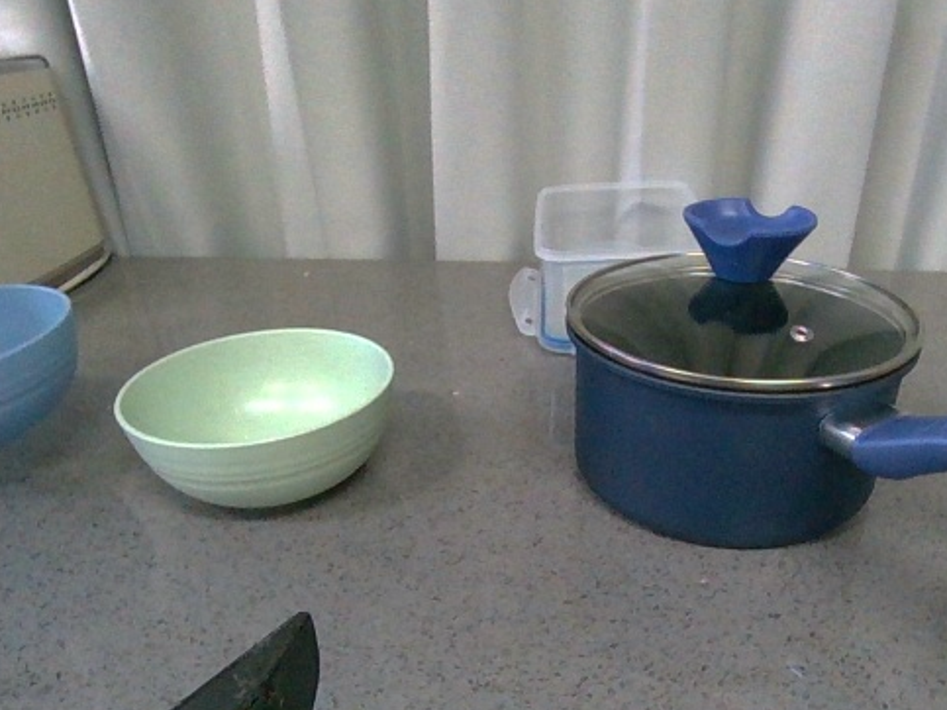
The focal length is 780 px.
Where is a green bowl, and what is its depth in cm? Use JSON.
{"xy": [265, 416], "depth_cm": 44.4}
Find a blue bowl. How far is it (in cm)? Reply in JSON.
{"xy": [16, 377], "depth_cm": 37.1}
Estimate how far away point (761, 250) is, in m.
0.334
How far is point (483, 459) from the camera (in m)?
0.429
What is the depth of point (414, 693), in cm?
28.6
